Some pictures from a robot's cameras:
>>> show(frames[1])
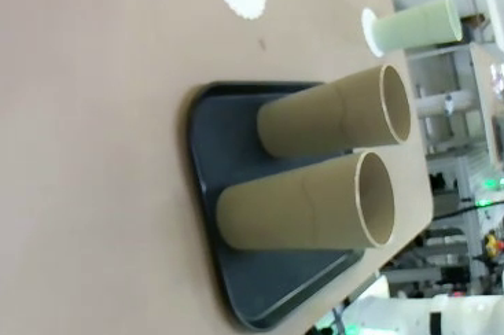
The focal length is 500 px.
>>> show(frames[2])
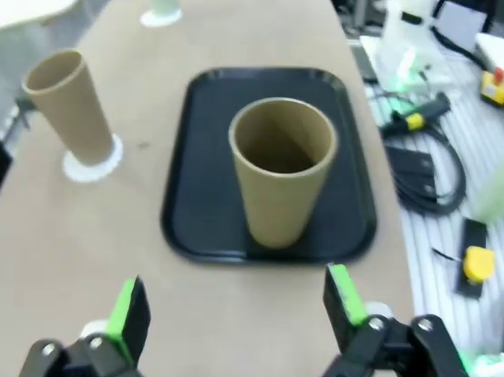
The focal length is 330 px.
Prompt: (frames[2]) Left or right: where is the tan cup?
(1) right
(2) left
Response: 2

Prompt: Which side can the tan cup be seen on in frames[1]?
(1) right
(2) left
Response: 1

